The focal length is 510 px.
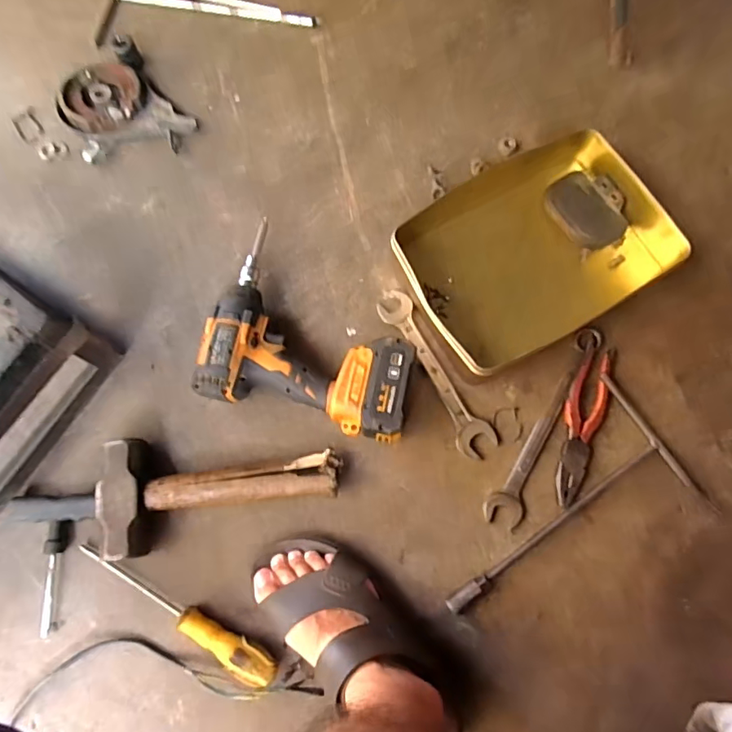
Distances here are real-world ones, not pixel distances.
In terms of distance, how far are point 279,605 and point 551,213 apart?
1.901 feet

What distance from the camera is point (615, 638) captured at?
54.7 centimetres

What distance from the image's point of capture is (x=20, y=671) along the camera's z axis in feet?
1.77

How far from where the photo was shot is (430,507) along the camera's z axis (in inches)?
22.89

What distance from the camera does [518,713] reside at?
1.742 feet

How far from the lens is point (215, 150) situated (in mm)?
707

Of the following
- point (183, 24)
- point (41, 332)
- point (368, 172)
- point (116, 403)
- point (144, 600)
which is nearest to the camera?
point (41, 332)

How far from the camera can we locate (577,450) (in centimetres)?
58.5

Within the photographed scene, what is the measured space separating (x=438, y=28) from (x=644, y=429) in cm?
64.7

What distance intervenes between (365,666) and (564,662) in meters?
0.24

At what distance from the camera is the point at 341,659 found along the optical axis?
46.4 centimetres

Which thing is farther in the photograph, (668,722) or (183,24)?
(183,24)

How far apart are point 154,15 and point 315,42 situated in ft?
0.81

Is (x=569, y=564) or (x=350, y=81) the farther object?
(x=350, y=81)

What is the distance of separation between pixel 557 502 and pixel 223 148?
2.058ft

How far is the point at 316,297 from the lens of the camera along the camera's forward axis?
65.2 centimetres

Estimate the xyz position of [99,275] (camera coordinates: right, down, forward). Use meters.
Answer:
(-0.344, -0.117, 0.660)

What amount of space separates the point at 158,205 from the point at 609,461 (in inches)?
25.74

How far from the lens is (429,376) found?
612 mm

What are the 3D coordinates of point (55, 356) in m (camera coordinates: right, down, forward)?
(-0.310, -0.009, 0.511)

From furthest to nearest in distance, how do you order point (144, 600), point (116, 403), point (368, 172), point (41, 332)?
point (368, 172), point (116, 403), point (144, 600), point (41, 332)

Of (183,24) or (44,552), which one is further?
(183,24)

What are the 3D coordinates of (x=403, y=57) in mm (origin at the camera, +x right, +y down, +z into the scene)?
(55, -454, 753)
